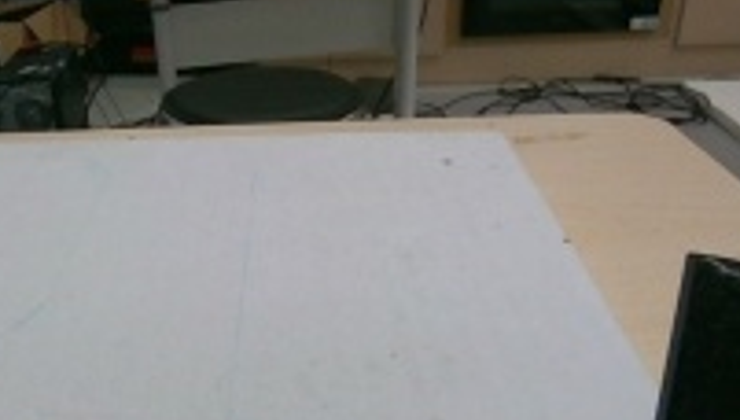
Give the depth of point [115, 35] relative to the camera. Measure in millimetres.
2801 millimeters.
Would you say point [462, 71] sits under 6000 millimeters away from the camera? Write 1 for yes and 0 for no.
1
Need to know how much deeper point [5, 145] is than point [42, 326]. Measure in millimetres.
152 millimeters.
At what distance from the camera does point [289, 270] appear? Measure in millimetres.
301 millimeters.
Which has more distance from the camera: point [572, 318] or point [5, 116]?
Point [5, 116].
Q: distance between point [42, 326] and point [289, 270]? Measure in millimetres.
93 millimeters.
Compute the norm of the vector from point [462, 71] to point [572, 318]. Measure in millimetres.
2665 millimeters.
